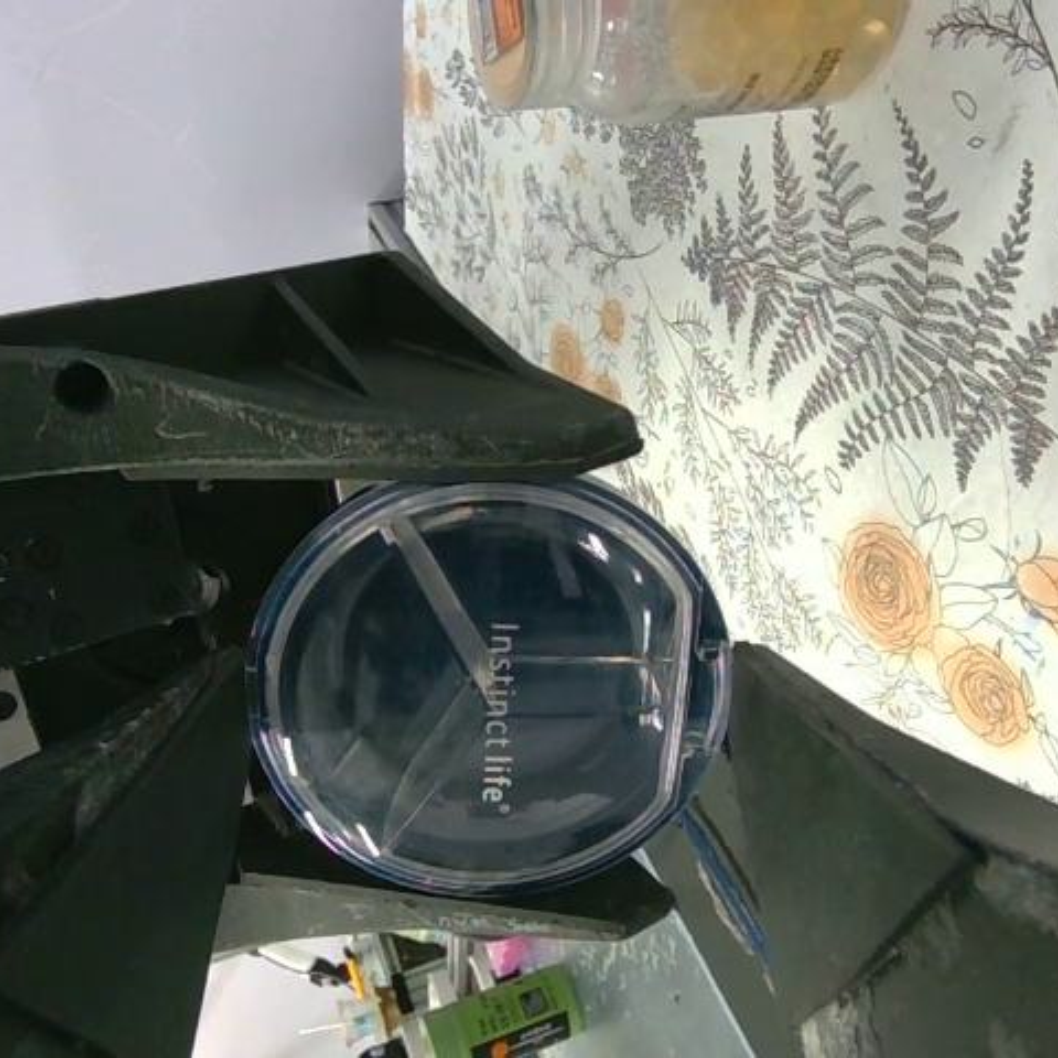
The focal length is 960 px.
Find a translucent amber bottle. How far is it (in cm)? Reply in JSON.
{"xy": [640, 60], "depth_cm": 21.0}
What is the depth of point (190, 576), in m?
0.165
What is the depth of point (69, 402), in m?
0.135
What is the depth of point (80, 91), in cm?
60.6
